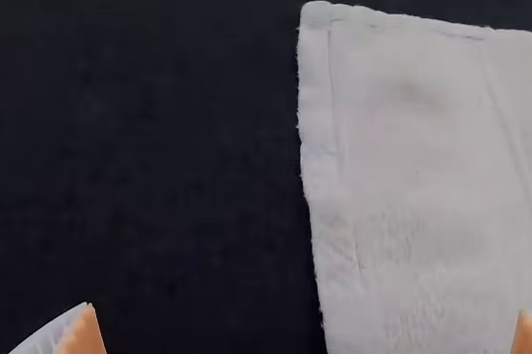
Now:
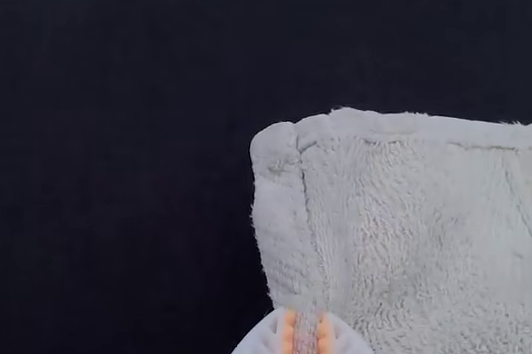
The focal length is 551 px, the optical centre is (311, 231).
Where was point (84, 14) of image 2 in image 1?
out of view
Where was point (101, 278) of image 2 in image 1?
[149, 125]
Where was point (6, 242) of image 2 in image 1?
[73, 92]
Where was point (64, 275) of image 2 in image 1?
[117, 120]
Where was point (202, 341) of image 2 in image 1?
[221, 181]
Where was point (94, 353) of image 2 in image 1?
[127, 178]
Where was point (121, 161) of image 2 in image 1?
[184, 50]
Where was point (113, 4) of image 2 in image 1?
out of view
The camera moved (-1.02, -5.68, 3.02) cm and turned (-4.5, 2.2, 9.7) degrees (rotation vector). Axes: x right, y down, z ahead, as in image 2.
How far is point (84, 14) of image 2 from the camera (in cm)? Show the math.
In image 1: out of view, so can't triangulate
Depth by eye ≈ 19.5 cm
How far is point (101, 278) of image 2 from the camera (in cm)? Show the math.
In image 1: (149, 125)
Lens distortion: too large to triangulate
Depth by eye ≈ 15.5 cm
